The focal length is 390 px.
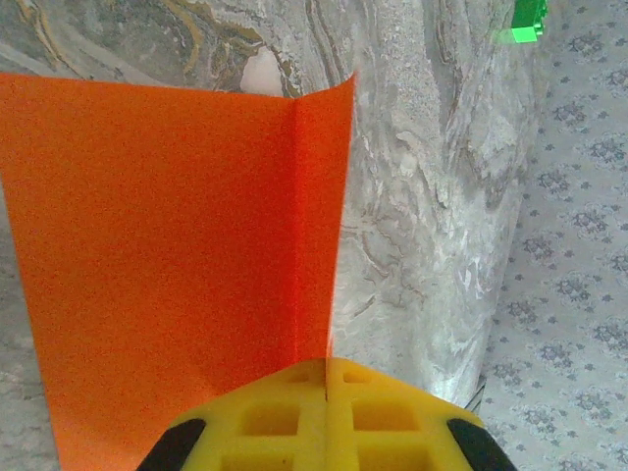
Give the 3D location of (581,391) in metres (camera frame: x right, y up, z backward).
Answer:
(0.422, -0.249, -0.611)

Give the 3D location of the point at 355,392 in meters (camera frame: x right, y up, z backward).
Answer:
(0.007, -0.030, -0.073)

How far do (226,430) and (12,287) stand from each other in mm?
64

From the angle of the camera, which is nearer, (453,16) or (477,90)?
(453,16)

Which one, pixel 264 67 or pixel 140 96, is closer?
pixel 140 96

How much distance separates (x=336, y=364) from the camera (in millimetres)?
85

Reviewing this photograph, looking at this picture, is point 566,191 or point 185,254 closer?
point 185,254

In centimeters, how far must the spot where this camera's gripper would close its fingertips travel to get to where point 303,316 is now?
5.0

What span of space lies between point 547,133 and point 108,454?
28.81 inches

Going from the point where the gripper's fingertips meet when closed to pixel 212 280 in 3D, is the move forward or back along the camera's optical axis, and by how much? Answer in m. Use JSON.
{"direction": "forward", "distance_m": 0.028}

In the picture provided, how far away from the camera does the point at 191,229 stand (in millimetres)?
112

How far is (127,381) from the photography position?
109 millimetres

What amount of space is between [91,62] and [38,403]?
86 mm

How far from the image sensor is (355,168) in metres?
0.195

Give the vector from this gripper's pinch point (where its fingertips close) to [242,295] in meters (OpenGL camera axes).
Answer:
(-0.027, 0.015, -0.038)

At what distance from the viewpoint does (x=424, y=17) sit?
221 mm

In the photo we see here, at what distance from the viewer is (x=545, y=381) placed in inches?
25.25

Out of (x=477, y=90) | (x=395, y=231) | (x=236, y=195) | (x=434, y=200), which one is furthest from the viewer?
(x=477, y=90)

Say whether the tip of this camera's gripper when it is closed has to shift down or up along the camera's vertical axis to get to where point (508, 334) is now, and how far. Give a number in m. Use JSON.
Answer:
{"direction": "down", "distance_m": 0.138}

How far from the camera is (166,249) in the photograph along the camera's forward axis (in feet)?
0.355

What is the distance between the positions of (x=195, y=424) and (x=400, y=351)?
0.863ft

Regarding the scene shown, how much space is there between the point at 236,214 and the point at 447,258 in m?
0.274

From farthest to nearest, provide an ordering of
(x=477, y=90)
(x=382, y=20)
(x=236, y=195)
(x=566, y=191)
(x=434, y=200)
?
1. (x=566, y=191)
2. (x=477, y=90)
3. (x=434, y=200)
4. (x=382, y=20)
5. (x=236, y=195)

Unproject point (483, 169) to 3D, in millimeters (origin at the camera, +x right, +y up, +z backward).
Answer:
(166, 67, -387)

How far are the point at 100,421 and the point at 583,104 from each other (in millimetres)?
753

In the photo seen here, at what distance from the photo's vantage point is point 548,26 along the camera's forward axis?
497 millimetres

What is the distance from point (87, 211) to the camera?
92mm
